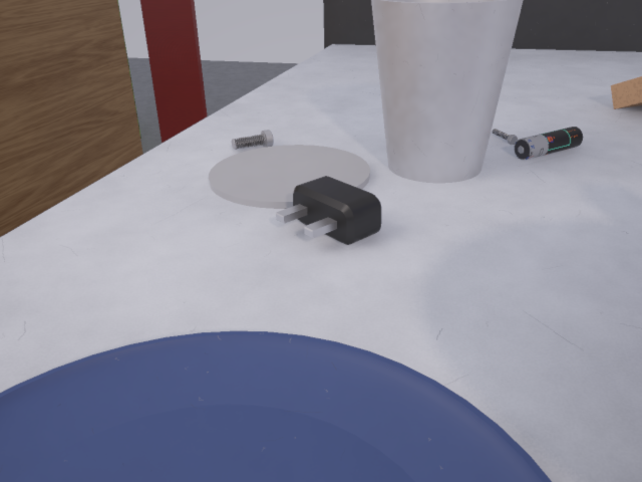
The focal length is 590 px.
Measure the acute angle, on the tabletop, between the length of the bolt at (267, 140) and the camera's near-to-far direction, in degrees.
64°
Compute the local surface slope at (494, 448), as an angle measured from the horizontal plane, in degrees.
32°
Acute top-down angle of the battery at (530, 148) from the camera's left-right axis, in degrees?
30°
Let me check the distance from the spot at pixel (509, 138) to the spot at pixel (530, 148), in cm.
3.9 centimetres
